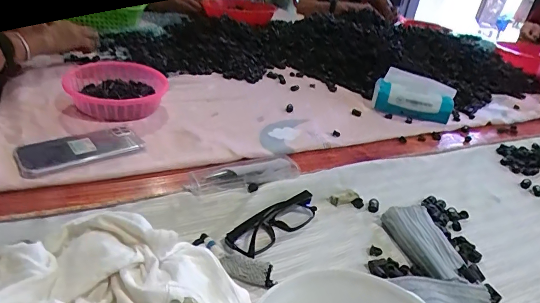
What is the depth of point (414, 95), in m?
0.826
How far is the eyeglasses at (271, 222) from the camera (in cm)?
47.1
